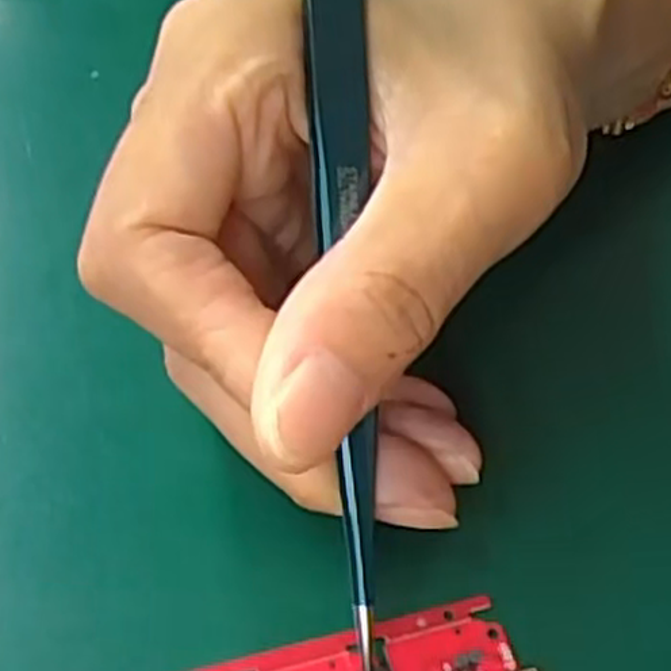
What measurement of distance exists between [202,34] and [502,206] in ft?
0.177

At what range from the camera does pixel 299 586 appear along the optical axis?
16.9 cm

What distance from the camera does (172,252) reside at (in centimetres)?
14.5

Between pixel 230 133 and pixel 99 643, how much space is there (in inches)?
3.35

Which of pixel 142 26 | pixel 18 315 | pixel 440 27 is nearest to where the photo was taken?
pixel 440 27

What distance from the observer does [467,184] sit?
0.150 meters

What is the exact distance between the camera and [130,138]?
0.487ft

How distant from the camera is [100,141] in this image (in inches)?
9.60

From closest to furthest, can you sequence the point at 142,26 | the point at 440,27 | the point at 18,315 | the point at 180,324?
the point at 180,324 → the point at 440,27 → the point at 18,315 → the point at 142,26

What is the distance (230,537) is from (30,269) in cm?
7.9

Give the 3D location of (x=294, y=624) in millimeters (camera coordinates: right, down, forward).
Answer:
(-7, 48, 165)

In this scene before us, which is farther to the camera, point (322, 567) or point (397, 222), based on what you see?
point (322, 567)

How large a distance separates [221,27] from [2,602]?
3.96 inches

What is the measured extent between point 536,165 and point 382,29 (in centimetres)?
3.6

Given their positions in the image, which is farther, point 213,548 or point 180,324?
point 213,548

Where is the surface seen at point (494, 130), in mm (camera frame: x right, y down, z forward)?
(24, -32, 150)

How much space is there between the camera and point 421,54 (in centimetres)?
16.2

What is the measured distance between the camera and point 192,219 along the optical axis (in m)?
0.148

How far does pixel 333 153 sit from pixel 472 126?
0.023m

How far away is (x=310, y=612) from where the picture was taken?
16.7cm

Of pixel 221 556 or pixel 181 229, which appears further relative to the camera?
pixel 221 556

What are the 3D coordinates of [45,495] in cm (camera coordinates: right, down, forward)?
(-5.2, 2.9, 17.5)

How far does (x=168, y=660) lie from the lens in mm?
159
